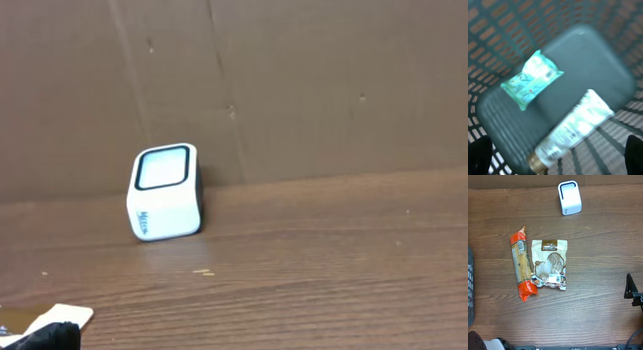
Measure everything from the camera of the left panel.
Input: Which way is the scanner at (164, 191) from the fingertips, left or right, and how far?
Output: left: 5.5 in
